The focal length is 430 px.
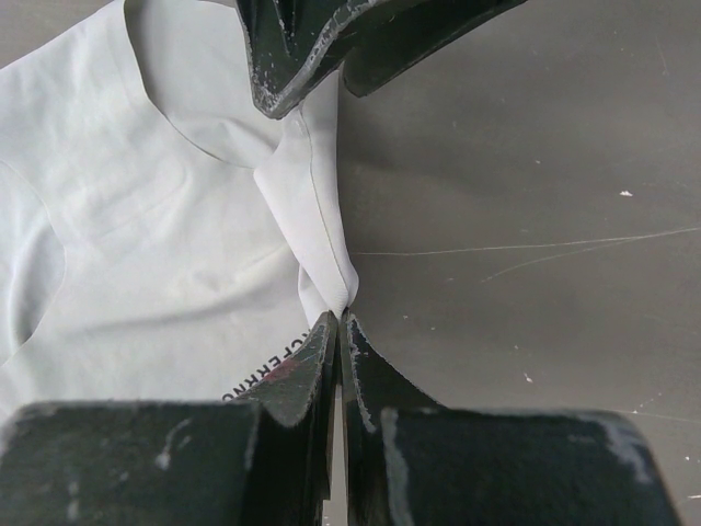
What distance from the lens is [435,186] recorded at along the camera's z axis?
226 mm

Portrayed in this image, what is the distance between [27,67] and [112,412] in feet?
0.846

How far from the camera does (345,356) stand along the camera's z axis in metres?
0.106

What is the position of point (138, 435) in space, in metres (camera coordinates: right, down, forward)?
(-0.016, 0.013, 0.032)

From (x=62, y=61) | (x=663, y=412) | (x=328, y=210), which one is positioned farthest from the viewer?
(x=663, y=412)

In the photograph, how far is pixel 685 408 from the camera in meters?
0.239

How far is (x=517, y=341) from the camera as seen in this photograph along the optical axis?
0.767ft

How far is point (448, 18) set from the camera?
0.143 m

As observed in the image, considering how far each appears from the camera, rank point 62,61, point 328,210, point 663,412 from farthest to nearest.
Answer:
point 663,412 → point 62,61 → point 328,210

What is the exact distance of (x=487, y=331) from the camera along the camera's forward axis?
0.233 metres

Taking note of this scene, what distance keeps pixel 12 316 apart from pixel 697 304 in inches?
14.62

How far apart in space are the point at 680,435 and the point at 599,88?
0.199 metres

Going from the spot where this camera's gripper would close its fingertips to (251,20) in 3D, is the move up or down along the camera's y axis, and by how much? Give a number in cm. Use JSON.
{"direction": "up", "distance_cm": 10.1}

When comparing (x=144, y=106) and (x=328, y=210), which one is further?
(x=144, y=106)

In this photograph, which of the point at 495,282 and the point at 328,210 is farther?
the point at 495,282

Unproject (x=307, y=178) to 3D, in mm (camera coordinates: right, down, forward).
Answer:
(-17, -35, 167)

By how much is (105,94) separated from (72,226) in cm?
7.0

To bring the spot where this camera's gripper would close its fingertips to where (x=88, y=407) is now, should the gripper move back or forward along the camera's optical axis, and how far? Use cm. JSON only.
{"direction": "back", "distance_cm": 11.5}

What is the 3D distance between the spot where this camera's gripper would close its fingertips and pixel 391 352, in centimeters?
9.1

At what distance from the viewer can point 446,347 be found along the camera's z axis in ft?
0.765

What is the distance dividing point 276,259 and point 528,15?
0.599ft

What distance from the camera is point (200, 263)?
22.5 cm

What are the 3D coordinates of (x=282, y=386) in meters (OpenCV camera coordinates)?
(-0.014, 0.024, 0.085)

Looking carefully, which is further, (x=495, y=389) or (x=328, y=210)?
(x=495, y=389)

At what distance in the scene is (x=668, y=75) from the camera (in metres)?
0.225

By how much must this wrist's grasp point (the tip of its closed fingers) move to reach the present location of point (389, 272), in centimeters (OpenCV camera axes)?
(2.4, -1.7, 8.0)

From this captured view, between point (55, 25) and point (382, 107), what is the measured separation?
171 mm
